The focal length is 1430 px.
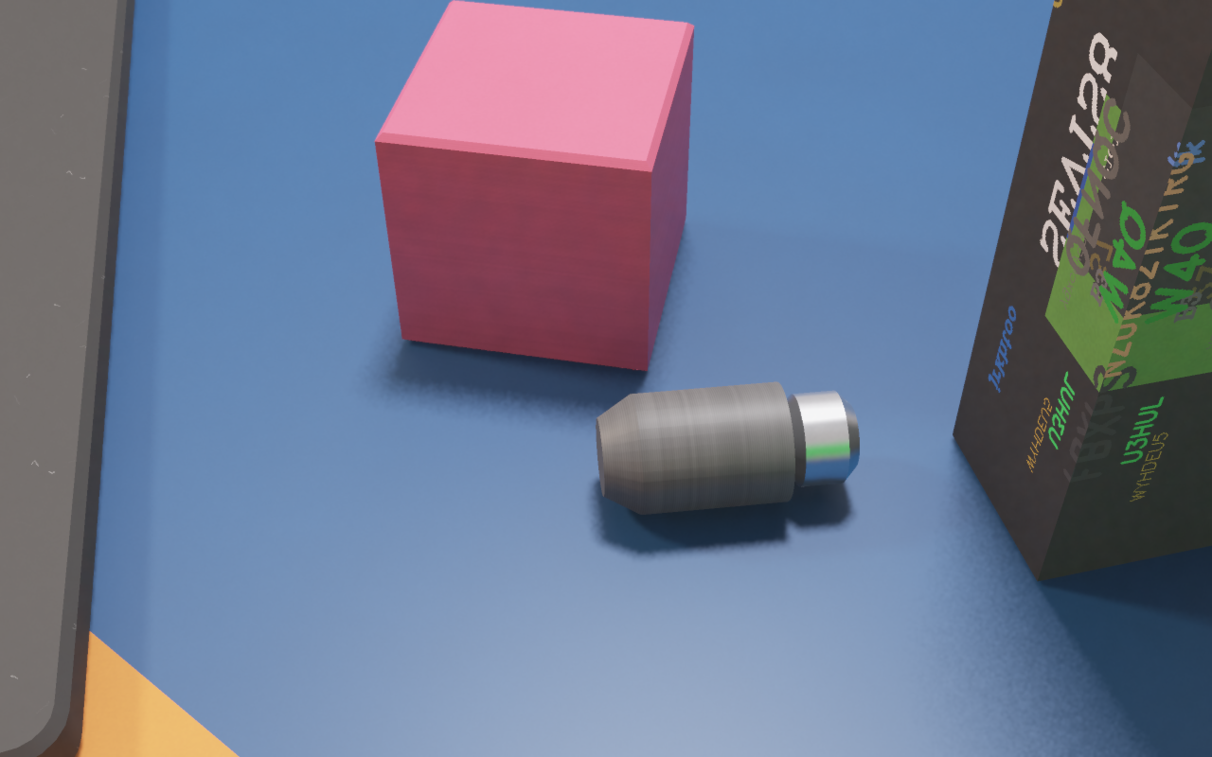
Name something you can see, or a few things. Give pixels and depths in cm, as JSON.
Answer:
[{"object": "plug", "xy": [722, 447], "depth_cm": 27.0}]

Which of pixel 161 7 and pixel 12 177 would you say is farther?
pixel 161 7

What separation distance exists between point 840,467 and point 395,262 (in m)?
0.103

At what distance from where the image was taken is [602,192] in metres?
0.282

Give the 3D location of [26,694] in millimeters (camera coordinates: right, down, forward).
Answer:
(-97, 53, 240)

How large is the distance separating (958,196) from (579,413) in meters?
0.122

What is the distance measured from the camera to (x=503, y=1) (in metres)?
0.432

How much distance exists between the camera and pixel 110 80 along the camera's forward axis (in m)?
0.378

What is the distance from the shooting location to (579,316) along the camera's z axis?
1.002 ft

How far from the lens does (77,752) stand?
0.246 m

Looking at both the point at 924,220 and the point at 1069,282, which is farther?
the point at 924,220

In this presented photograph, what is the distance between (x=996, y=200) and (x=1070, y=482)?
0.125 meters

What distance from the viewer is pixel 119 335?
0.324 m

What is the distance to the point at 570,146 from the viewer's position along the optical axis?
280 mm

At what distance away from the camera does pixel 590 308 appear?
30.3cm

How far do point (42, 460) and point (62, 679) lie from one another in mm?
53

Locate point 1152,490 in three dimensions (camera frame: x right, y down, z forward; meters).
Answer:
(0.099, 0.020, 0.260)
